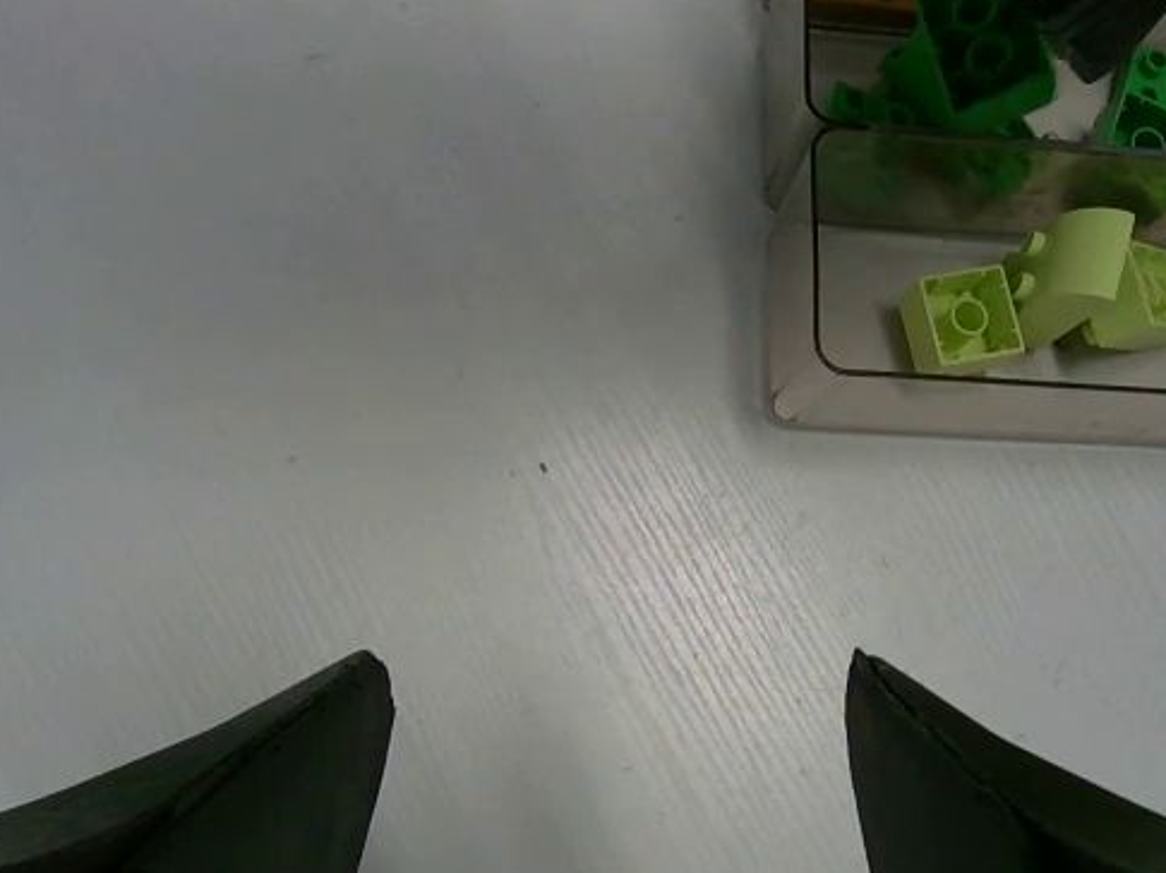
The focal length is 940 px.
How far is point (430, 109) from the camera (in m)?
0.330
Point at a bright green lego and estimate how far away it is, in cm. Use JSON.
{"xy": [960, 320], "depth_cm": 32.9}
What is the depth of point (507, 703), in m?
0.308
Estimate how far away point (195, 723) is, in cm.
29.5
